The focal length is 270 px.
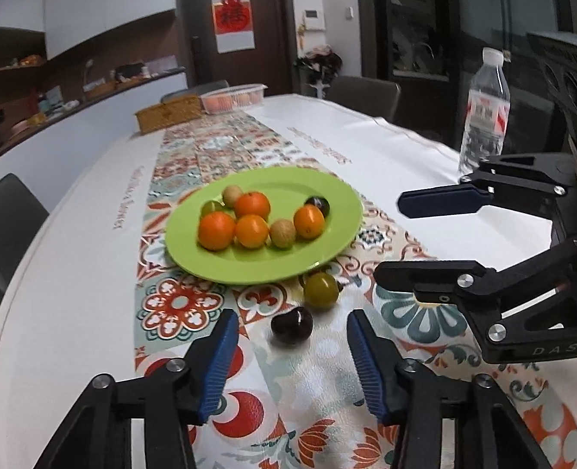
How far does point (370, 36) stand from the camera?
57.78 inches

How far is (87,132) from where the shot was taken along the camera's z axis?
1.410 metres

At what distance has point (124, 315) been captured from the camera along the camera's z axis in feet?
0.686

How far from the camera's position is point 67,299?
22.8cm

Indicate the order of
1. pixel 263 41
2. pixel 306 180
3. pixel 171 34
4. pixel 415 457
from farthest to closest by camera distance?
1. pixel 263 41
2. pixel 171 34
3. pixel 306 180
4. pixel 415 457

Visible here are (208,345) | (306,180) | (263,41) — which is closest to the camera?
(208,345)

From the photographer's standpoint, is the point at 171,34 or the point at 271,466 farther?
the point at 171,34

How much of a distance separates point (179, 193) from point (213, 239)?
0.634ft

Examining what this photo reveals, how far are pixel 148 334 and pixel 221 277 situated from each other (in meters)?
0.083

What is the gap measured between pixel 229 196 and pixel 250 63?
2.289m

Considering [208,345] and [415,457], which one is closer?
[415,457]

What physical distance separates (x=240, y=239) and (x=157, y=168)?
1.245 ft

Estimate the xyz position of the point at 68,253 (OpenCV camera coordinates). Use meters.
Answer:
(-0.336, 0.024, 0.301)

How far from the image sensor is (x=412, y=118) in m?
1.988

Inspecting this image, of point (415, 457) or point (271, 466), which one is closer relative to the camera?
point (415, 457)

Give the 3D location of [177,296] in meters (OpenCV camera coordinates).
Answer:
(-0.102, 0.056, 0.226)

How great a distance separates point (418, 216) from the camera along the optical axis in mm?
154

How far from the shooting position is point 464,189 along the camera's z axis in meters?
0.127

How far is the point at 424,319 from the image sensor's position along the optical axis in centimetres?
18.2

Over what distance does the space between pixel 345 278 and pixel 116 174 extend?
0.595 metres

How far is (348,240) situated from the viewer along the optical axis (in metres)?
0.234

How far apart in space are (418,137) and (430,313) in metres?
0.485

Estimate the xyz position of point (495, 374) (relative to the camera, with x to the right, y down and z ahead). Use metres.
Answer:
(0.153, 0.101, 0.130)
